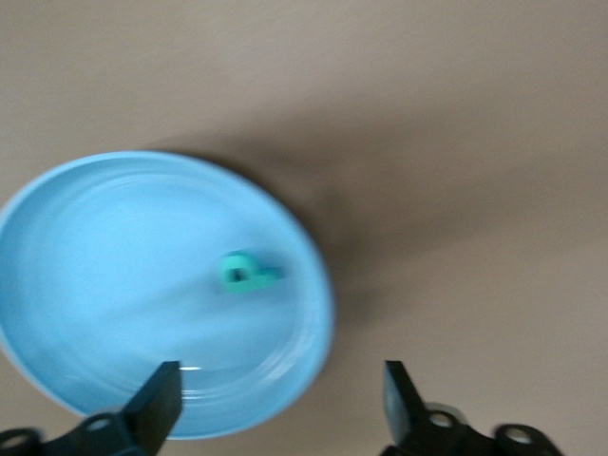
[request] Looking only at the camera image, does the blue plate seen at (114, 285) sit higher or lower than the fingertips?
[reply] higher
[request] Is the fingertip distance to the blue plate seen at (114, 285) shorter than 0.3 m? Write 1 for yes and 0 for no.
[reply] 1
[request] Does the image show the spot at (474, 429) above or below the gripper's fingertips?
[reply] below
